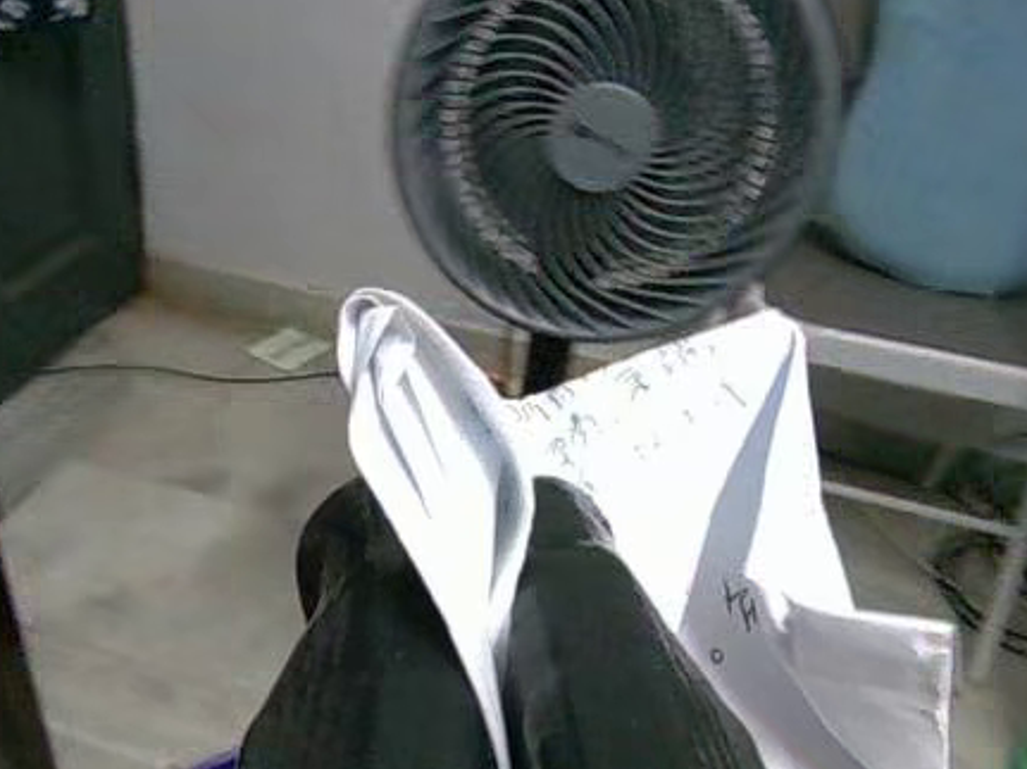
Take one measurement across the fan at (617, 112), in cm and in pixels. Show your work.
Actual size ≈ 25.6 cm
Edges: (403, 201), (831, 25)
Size in the image = √((831 − 403)² + (201 − 25)²) = 463 px
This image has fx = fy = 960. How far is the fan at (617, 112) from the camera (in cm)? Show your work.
Distance from the camera = focal length × actual size / size in the image = 960 × 25.6 / 463 = 53.1 cm
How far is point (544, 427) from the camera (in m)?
0.12
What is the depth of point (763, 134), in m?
0.54
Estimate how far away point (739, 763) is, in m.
0.06
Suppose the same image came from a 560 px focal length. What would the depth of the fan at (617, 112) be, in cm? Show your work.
Distance from the camera = focal length × actual size / size in the image = 560 × 25.6 / 463 = 31.0 cm
